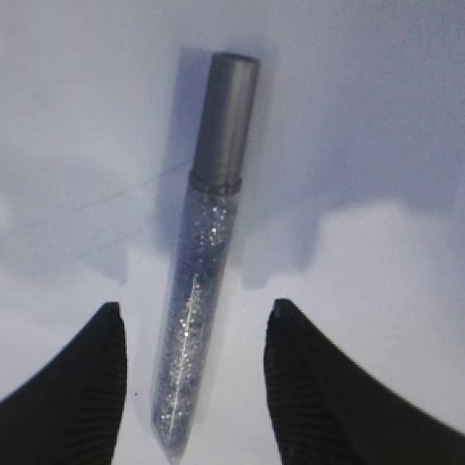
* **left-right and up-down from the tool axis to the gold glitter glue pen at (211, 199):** 0.5 centimetres right, then 2.6 centimetres up
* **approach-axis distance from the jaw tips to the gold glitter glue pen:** 1.4 centimetres
